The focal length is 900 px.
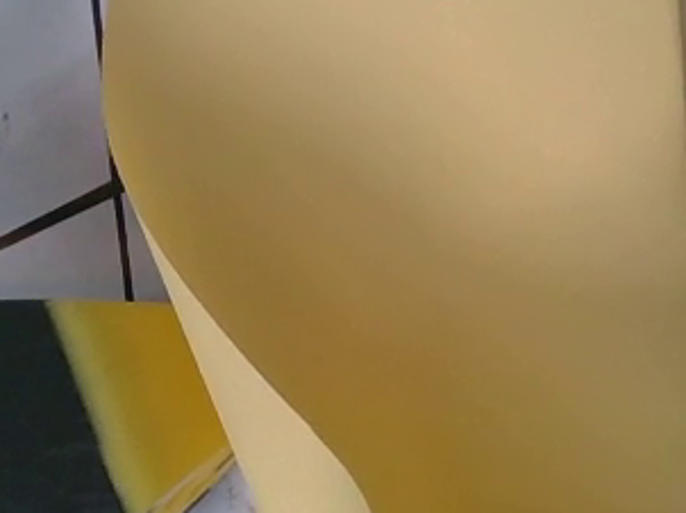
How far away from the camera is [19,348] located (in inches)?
5.25

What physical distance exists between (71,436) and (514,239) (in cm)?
7.0

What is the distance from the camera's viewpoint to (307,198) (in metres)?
0.14

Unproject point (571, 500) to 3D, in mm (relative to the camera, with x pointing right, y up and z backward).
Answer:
(30, -32, -115)

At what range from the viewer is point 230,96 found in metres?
0.15

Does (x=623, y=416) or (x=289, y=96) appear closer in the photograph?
(x=623, y=416)

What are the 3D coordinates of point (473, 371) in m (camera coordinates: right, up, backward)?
(0.018, -0.016, -0.125)

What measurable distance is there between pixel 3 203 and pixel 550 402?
198 mm

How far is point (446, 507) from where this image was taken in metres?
0.12

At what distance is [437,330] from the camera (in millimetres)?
129

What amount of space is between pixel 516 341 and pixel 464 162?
0.03 m

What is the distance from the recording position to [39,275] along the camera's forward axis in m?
0.25

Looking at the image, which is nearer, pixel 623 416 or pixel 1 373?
pixel 623 416

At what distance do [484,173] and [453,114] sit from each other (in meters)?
0.01

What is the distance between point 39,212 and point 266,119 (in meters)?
0.12

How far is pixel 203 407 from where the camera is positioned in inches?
5.61

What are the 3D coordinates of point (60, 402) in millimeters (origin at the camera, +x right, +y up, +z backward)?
(-42, -22, -132)

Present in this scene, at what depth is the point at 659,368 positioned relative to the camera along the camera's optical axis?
0.353 ft

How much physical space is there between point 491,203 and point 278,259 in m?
0.04

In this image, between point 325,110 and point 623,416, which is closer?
point 623,416

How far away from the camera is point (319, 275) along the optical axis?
5.44 inches
